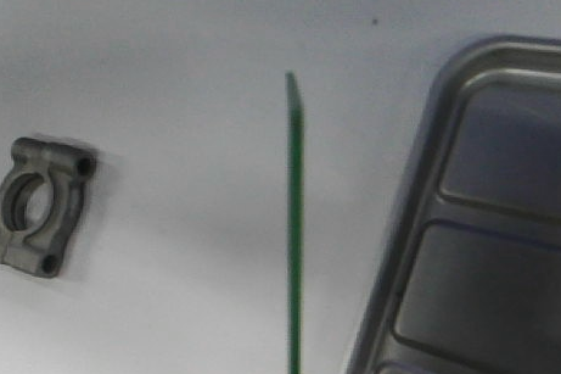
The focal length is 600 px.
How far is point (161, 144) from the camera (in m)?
0.23
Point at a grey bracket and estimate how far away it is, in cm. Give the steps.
Location: (15, 243)
Opposite edges: (14, 267), (59, 143)
Apparent span = √((59 - 14)² + (267 - 143)²) = 132 px
Physical span ≈ 5.2 cm
Distance = focal length × physical span / apparent span = 600 × 5.2 / 132 = 23.6 cm
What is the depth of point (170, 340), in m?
0.22
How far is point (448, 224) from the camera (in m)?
0.18
